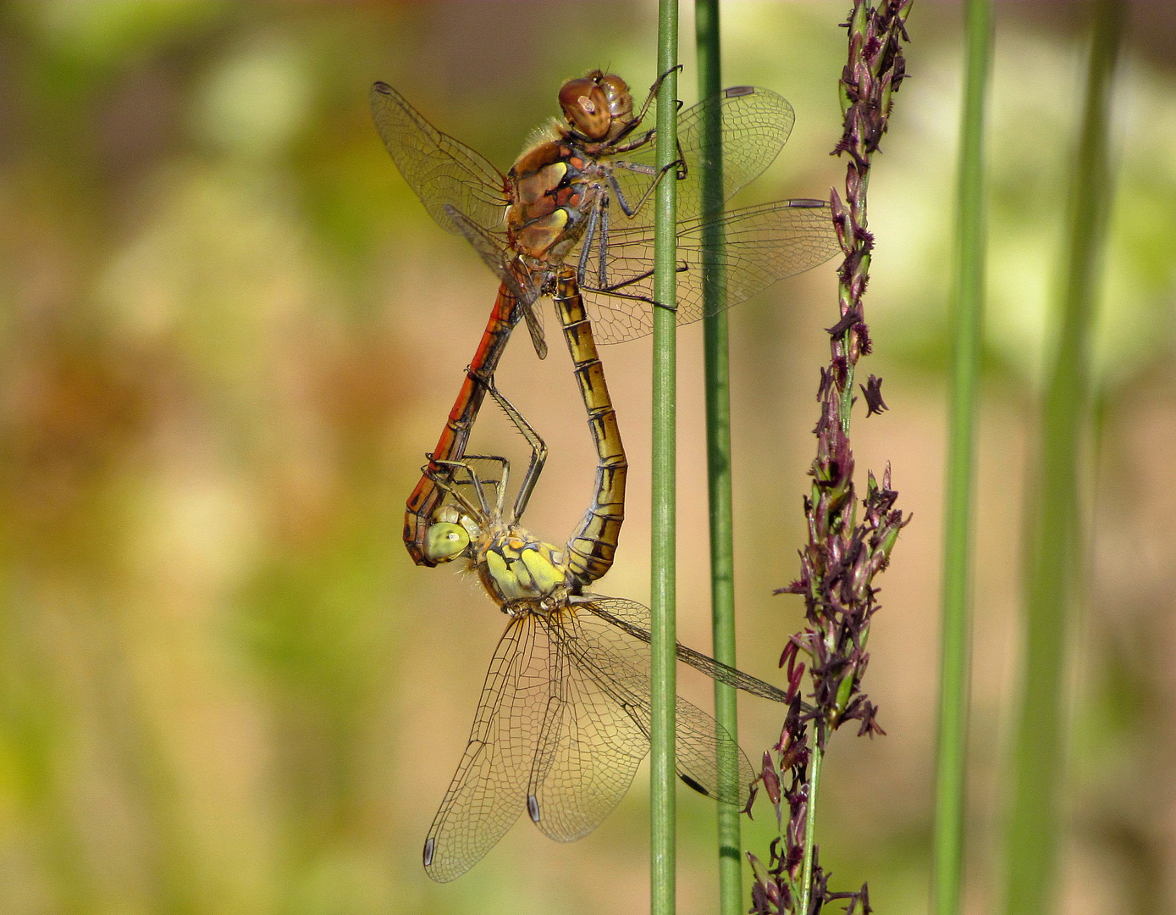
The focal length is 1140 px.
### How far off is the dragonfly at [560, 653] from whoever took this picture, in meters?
0.113

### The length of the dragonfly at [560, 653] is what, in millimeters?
55

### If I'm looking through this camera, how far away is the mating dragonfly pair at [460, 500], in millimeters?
111

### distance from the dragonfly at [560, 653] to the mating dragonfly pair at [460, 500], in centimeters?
1.8

